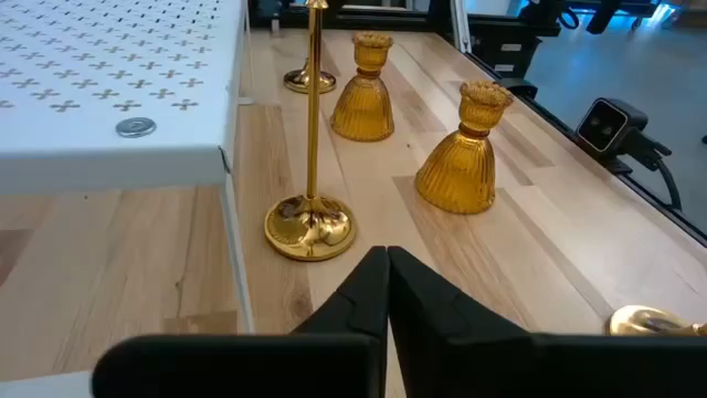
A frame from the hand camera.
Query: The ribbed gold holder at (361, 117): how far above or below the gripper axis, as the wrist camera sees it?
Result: 1.0 cm up
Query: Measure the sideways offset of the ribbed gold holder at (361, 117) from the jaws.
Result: 0.5 cm to the left
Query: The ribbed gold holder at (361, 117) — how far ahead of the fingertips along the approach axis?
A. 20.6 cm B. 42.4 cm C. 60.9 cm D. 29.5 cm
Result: D. 29.5 cm
